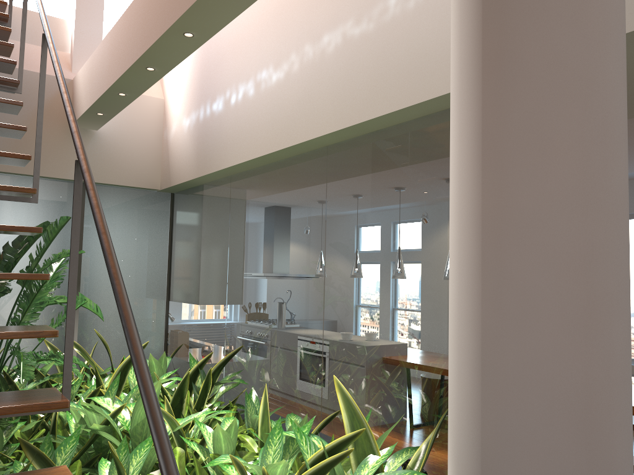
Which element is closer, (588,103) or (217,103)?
(588,103)

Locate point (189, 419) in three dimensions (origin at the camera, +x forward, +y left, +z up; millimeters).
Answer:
(2641, 615, -877)

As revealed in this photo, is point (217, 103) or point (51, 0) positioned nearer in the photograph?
point (217, 103)

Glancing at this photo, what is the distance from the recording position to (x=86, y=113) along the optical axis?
409 cm

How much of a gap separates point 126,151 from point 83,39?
3.22 ft

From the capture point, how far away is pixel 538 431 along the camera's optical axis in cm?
91

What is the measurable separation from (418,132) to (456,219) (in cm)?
152

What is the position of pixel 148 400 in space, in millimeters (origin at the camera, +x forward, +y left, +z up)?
(970, 298, -288)

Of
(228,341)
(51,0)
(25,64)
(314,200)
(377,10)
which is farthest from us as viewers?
(51,0)

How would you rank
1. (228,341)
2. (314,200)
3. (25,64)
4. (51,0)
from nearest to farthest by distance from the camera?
1. (314,200)
2. (228,341)
3. (25,64)
4. (51,0)

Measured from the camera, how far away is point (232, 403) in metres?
3.36

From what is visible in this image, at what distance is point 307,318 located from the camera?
3.13 m

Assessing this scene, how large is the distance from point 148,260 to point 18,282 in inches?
65.7

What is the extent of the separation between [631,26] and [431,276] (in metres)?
1.18

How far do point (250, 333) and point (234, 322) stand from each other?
0.24m

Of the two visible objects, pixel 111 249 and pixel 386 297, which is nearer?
pixel 111 249

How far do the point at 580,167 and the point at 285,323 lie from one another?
8.36ft

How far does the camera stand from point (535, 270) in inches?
36.6

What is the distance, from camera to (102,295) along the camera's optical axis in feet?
15.2

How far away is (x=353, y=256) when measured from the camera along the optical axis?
282 cm

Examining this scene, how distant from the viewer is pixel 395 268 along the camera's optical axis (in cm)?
257

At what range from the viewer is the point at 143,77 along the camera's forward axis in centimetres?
331

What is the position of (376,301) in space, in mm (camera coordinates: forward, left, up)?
(2662, -287, -311)
